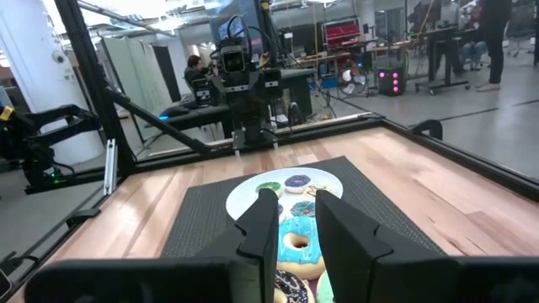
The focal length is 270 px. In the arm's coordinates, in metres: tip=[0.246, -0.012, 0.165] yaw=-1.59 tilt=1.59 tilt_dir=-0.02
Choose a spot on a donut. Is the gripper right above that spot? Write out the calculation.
Donut: pixel (300, 260)
Where the gripper would land: below the picture
Gap right in the picture: about 0.001 m
Gap up in the picture: about 0.141 m
Picture right, in the arm's axes = (cos(yaw), sin(yaw)) = (cos(-1.59), sin(-1.59)) = (-0.019, -1.000)
Picture up, in the arm's axes = (-sin(yaw), cos(yaw)) = (1.000, -0.019)
Move = gap right * picture right + gap up * picture up = 0.001 * (-0.019, -1.000) + 0.141 * (1.000, -0.019) = (0.141, -0.004) m
Goal = tip + move = (0.246, -0.012) + (0.141, -0.004) = (0.387, -0.016) m
Distance to move = sqrt(0.141^2 + (-0.004)^2) = 0.141 m
Lined up (within 0.02 m)? 0.141 >= 0.02, so no
